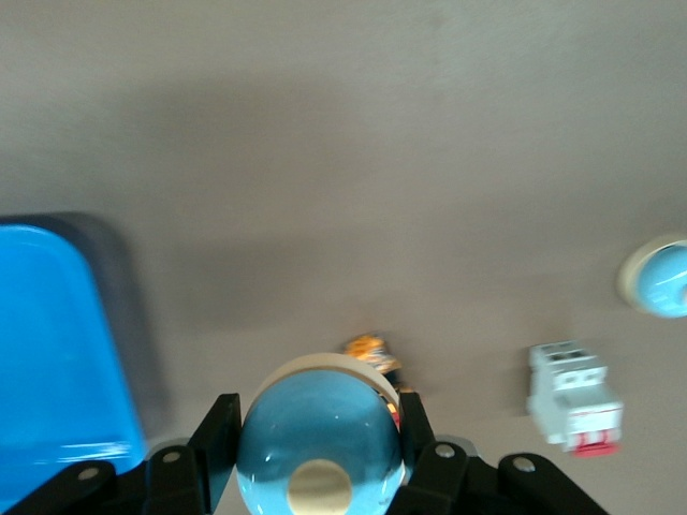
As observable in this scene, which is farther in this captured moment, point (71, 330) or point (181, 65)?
point (71, 330)

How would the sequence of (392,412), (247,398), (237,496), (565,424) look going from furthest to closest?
1. (237,496)
2. (247,398)
3. (565,424)
4. (392,412)

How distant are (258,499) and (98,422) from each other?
31.6 centimetres

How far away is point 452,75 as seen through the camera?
27.6 centimetres

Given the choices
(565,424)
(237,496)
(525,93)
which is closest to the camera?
(525,93)

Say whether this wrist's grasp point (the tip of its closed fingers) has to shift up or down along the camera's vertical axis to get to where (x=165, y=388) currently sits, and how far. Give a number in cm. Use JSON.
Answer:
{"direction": "down", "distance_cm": 5.5}

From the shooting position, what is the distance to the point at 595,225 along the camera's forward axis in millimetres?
324

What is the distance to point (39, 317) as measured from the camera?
1.072 ft

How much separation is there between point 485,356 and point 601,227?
0.466 ft

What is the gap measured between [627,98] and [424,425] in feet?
0.937

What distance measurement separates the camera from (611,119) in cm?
29.2

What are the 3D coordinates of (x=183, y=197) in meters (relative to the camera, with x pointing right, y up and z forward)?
(-0.117, 0.044, 0.299)

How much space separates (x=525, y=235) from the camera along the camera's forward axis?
32.4 cm

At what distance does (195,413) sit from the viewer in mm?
376

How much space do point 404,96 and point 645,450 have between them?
434 millimetres

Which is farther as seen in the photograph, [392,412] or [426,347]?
[426,347]

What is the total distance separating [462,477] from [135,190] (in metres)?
0.283

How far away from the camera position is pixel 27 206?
0.295 metres

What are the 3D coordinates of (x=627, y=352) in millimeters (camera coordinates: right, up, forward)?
(256, -85, 374)

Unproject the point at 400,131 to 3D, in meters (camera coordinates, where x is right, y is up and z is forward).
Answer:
(0.038, 0.089, 0.288)

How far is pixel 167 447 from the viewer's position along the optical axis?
114mm

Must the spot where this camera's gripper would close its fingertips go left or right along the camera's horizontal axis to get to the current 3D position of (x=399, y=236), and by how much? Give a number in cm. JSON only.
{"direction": "right", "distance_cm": 5.2}

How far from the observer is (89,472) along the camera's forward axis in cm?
10.2

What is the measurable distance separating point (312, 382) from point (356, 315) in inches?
7.96

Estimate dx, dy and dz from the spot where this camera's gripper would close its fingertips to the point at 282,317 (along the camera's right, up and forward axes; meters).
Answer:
(-0.041, 0.012, 0.178)

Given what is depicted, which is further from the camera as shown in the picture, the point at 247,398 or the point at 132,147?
the point at 247,398

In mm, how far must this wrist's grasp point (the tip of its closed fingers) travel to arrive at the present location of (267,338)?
193
